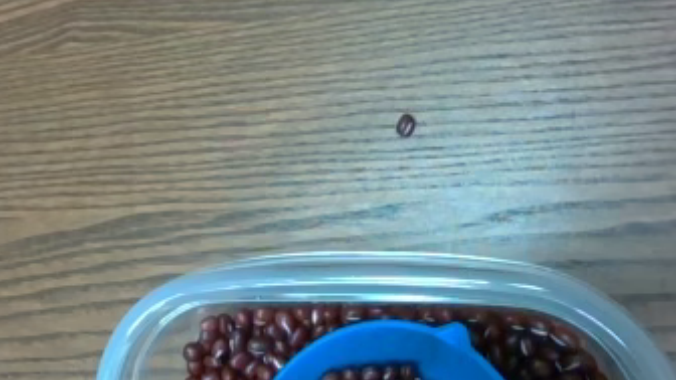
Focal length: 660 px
In three-dimensional space, how far apart are the spot at (417, 332) and the spot at (604, 157)? No need to be exact.
Around 10 cm.
Estimate how far the spot at (254, 35) lies from the spot at (481, 280) in the physical scene. No need to be exact.
Best guess: 15 cm.
Tell me if the spot at (254, 35) is farther away than the spot at (417, 332). Yes or no?
Yes
Which one is less deep in the scene, the spot at (481, 280) or the spot at (256, 165)?
The spot at (481, 280) is closer.
distance camera the spot at (417, 246)
No need to be exact.
Looks like 25 cm.
As seen in the photo, which lies farther from the camera: the spot at (604, 157) or the spot at (176, 13)?
The farther one is the spot at (176, 13).
If I drew a straight line from the spot at (176, 13) to the spot at (417, 246), how long would it be? No need to be exact.
The distance is about 15 cm.
